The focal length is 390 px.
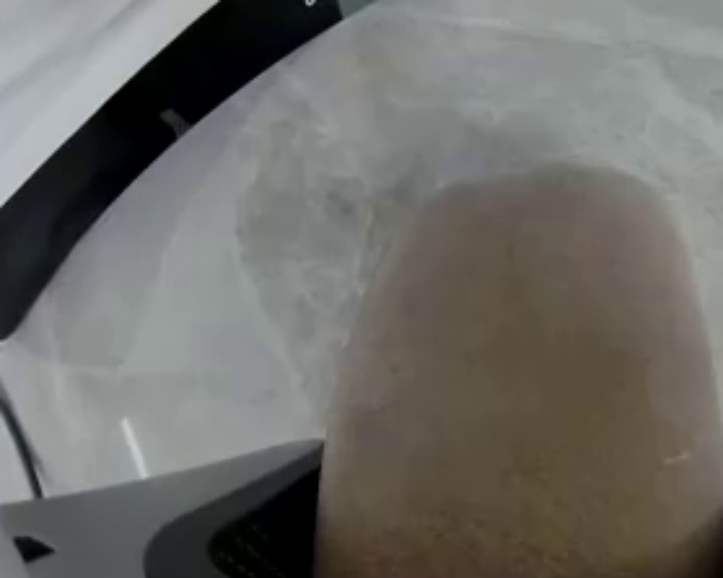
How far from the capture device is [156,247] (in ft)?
0.621

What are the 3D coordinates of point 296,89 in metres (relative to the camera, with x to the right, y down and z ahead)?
(-0.036, -0.095, 0.185)

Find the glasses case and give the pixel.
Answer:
[511, 485]

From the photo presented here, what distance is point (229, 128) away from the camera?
195 millimetres

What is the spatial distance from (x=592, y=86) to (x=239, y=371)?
173 mm

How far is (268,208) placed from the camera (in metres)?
0.165

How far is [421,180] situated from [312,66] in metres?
0.100

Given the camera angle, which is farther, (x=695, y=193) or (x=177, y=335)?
(x=177, y=335)

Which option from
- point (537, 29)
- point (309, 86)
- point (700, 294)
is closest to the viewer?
point (700, 294)

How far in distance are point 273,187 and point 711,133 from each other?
0.583 ft

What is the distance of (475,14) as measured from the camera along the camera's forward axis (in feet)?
0.522

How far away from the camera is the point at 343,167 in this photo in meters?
0.156

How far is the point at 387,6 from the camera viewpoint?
186 millimetres

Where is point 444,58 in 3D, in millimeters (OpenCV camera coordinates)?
(31, -103, 156)

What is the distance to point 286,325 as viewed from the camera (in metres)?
0.145

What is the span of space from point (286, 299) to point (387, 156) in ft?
0.214

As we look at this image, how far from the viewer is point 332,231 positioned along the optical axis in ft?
0.486

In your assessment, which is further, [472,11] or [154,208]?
[154,208]
